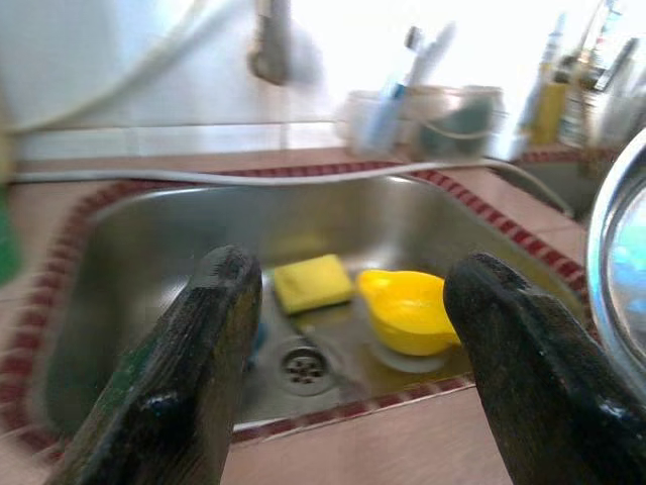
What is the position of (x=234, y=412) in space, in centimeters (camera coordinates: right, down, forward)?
(-1.7, 3.3, 7.8)

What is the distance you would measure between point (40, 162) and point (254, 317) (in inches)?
18.80

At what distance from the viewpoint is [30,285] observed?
0.922ft

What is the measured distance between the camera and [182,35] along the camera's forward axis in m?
0.445

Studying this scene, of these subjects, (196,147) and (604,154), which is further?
(604,154)

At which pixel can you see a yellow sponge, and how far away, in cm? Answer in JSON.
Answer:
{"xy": [312, 281], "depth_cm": 51.4}

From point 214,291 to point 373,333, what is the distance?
390mm

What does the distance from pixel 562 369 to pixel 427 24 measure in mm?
481

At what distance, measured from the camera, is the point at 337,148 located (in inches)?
22.15

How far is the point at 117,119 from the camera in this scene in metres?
0.467

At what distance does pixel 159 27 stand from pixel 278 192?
21.5 cm

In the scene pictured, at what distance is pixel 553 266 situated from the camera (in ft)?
1.166

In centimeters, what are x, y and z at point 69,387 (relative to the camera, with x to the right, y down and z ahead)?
(-16.2, 9.3, 25.6)

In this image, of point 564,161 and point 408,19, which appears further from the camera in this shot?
point 564,161

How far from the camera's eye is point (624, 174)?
0.176 metres

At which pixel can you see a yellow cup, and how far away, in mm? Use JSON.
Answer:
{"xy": [409, 310], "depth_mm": 454}

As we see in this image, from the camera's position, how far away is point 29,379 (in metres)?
0.222

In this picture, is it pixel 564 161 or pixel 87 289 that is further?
pixel 564 161

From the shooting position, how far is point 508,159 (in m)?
0.559
